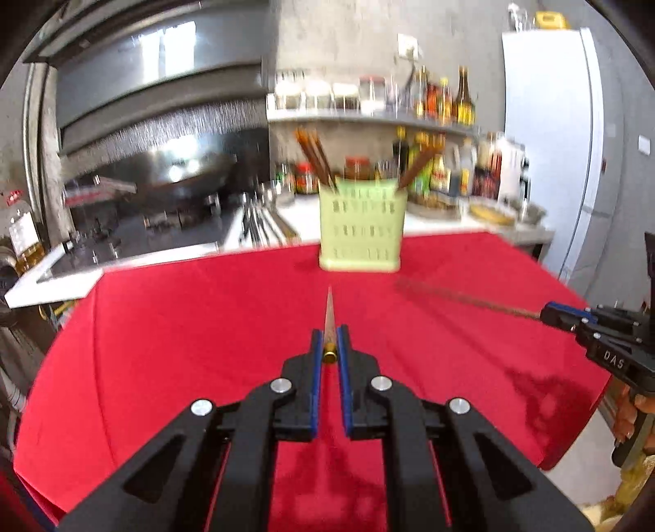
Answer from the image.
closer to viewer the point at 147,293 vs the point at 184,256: The point at 147,293.
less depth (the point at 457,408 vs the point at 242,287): The point at 457,408.
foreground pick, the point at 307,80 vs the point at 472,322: The point at 472,322.
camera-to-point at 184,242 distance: 0.52 m.
